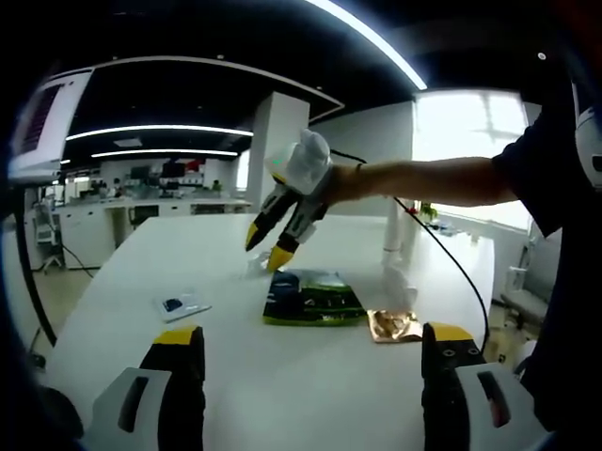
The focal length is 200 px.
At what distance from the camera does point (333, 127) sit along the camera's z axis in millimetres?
3232

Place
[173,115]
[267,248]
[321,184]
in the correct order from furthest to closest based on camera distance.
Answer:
[173,115]
[267,248]
[321,184]

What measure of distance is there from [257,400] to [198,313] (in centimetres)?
12.8

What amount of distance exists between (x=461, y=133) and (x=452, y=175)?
2.503m

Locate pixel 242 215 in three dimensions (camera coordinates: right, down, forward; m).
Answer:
(-0.375, -0.117, 1.050)

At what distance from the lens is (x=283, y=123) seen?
2665mm

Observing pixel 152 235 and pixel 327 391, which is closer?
pixel 327 391

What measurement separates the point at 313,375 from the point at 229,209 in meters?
2.777

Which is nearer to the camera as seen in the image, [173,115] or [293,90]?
[293,90]

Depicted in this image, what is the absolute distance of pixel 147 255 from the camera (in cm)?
31.8

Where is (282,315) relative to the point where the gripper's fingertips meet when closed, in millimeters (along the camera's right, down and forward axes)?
(-28, 36, 82)

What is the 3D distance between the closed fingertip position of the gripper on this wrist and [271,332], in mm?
80

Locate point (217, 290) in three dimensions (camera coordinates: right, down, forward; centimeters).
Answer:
(-12.7, 7.4, 24.5)

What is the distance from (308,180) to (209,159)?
542.6 centimetres

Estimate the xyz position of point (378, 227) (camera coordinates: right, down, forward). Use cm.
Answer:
(35.4, -4.7, 99.4)

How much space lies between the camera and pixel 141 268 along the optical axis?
0.256m

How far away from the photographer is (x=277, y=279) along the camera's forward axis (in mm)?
297

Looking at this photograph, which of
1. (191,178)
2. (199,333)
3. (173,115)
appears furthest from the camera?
(191,178)

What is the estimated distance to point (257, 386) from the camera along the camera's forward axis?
0.366 feet

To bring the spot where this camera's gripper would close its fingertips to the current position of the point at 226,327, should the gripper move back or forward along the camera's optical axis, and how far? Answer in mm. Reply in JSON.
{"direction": "forward", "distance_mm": 51}

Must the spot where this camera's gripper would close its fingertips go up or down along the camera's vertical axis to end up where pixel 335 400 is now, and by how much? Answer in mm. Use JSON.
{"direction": "down", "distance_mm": 65}

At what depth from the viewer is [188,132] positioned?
364.9cm

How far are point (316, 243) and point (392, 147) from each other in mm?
2543

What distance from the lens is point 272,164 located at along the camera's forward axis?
0.794 ft

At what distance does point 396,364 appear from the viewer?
5.47 inches

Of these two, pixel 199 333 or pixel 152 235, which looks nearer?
pixel 199 333

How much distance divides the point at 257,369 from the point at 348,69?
3103 mm
